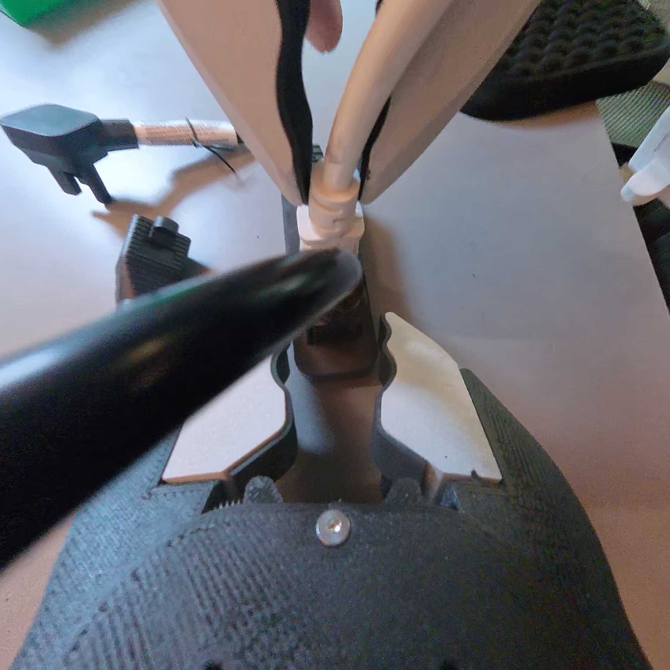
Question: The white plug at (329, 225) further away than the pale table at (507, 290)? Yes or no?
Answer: no

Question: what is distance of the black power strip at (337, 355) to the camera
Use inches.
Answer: 5.2 inches, roughly.

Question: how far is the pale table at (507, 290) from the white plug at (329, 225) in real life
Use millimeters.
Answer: The distance is about 127 millimeters.

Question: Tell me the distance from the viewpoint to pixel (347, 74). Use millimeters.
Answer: Its depth is about 211 millimeters.

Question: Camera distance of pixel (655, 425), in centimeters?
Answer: About 14.1 centimeters.

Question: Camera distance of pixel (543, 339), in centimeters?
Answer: The camera is 15.4 centimeters from pixel (543, 339).

